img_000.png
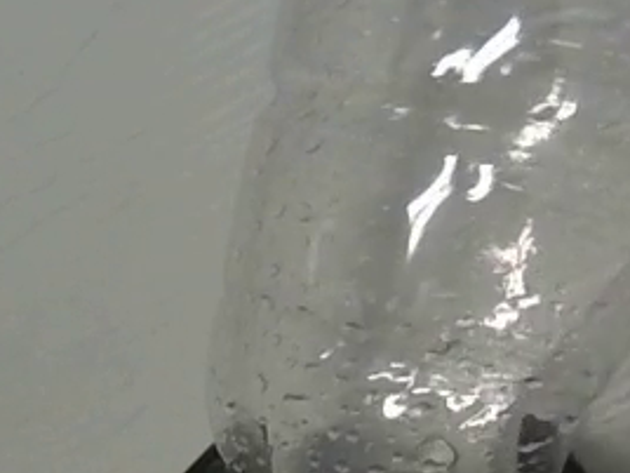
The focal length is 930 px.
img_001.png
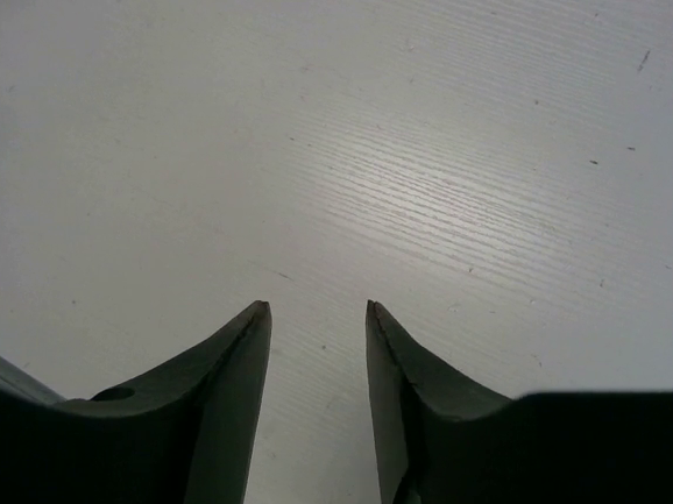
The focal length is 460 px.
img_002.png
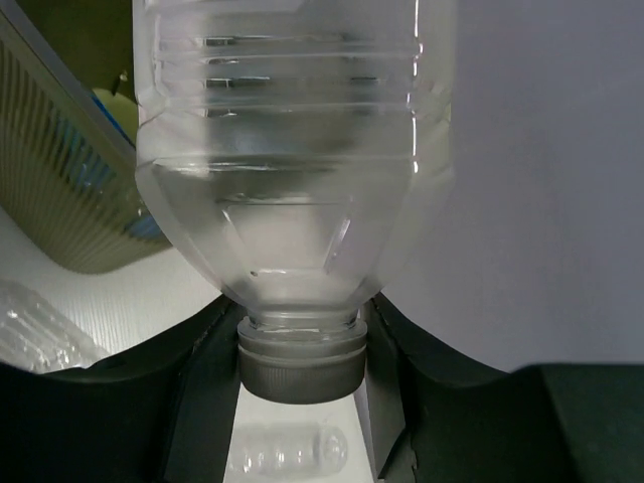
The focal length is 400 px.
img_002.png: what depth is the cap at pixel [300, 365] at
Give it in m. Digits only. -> 0.105
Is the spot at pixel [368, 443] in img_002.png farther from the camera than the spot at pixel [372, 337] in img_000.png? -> Yep.
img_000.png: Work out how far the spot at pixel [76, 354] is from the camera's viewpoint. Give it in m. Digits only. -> 0.184
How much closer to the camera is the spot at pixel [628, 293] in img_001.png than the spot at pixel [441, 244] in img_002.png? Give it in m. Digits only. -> 0.243
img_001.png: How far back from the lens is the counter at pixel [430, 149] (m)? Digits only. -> 0.299
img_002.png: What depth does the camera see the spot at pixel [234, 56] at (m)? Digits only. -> 0.088
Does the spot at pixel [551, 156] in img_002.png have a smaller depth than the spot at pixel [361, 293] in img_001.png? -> Nope.
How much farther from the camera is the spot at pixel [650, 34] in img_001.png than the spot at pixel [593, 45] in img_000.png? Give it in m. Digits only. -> 0.141
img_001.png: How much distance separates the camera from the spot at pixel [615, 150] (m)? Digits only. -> 0.272
